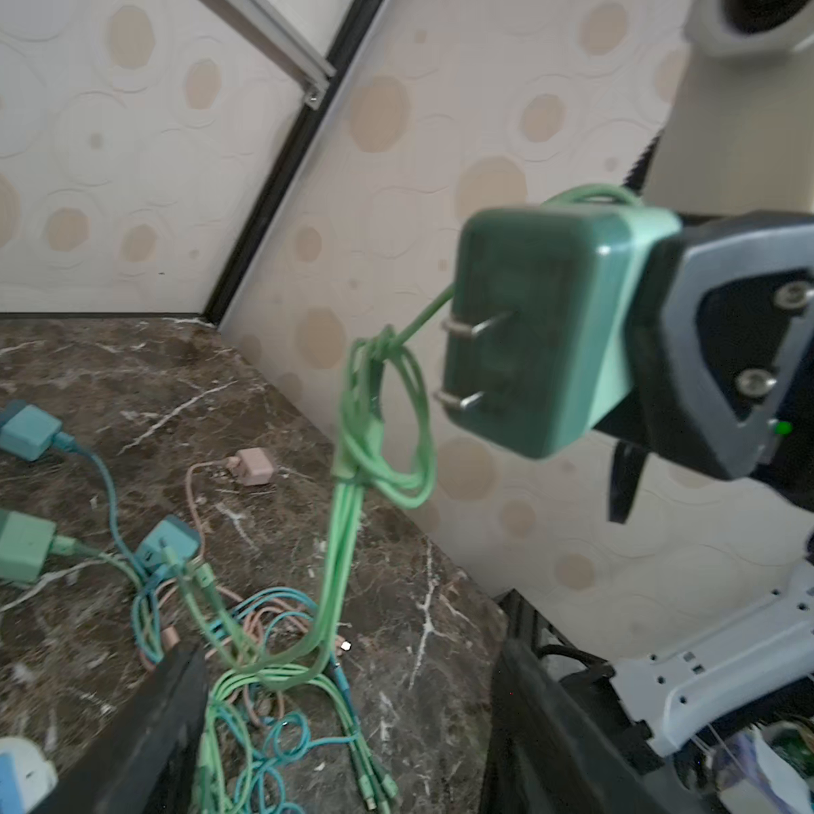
left/right + up/down from the gripper axis to the white power strip seen at column 1, row 778
[cm] Leave out the unit. Use signs: + is right and up.
[-18.1, -18.4]
What's the depth to the green adapter seen at column 548, row 264 (cm)? Leave out the unit.
7.5
gripper has to go right for the green adapter seen at column 548, row 264?
yes
How much further along its pointing direction must the tool tip go to reach the level of the white power strip seen at column 1, row 778 (cm)? Leave out the unit.
7.3
